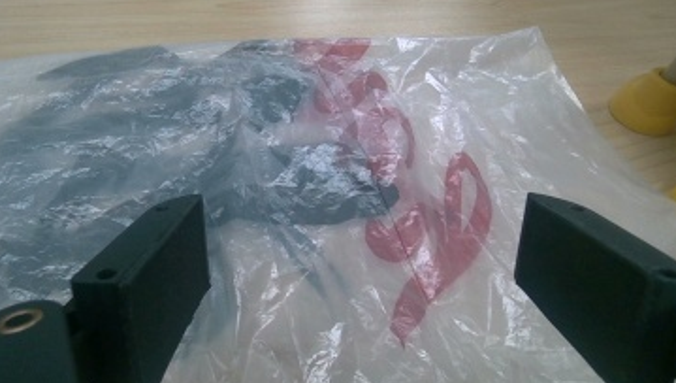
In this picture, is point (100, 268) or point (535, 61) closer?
point (100, 268)

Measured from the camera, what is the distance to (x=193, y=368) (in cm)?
12.5

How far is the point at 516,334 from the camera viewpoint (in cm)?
15.2

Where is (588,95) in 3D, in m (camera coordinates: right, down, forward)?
(0.160, -0.062, 0.267)

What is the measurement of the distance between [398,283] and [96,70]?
17.7 centimetres

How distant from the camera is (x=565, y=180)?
211mm

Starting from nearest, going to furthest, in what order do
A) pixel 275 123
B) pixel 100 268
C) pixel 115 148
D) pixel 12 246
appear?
1. pixel 100 268
2. pixel 12 246
3. pixel 115 148
4. pixel 275 123

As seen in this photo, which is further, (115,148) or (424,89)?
(424,89)

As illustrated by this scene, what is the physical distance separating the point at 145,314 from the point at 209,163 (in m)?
0.115

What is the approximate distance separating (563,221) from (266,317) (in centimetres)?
9.7

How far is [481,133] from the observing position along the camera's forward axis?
22.4cm

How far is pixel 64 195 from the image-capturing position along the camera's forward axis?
0.152 meters

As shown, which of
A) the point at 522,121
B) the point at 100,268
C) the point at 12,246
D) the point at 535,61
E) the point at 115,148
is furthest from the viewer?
the point at 535,61

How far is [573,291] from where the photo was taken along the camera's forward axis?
83 mm

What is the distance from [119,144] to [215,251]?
0.227 ft

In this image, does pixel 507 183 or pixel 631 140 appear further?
pixel 631 140

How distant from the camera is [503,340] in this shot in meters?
0.150

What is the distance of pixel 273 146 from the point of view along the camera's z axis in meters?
0.187

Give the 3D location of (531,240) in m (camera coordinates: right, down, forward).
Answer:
(0.045, 0.011, 0.096)

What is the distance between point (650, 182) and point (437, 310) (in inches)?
5.97

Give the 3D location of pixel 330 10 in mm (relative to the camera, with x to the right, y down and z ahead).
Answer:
(-6, -129, 293)

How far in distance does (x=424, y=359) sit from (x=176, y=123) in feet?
0.472

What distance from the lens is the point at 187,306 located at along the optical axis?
0.084 meters
